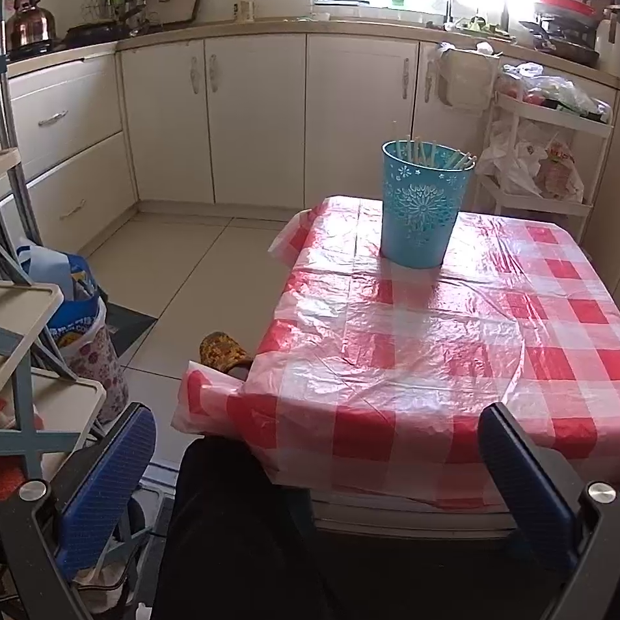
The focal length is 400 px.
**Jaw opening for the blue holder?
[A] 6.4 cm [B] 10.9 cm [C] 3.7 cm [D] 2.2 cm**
B

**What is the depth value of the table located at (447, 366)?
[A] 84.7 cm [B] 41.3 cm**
B

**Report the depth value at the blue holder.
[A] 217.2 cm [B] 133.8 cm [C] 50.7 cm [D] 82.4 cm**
C

